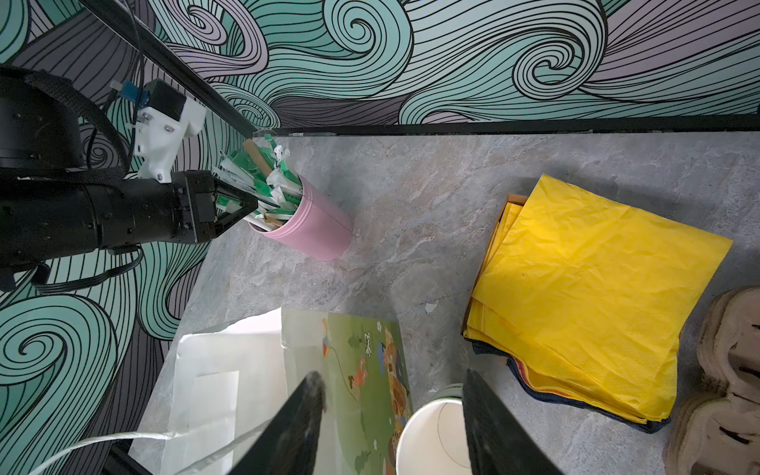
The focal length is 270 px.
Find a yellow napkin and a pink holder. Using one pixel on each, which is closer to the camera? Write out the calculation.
Yellow napkin: at (596, 288), depth ≈ 33.0 cm
Pink holder: at (316, 230), depth ≈ 44.1 cm
Comparison: 33.0 < 44.1
Answer: yellow napkin
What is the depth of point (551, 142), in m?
0.457
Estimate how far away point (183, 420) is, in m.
0.227
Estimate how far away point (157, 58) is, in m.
0.559
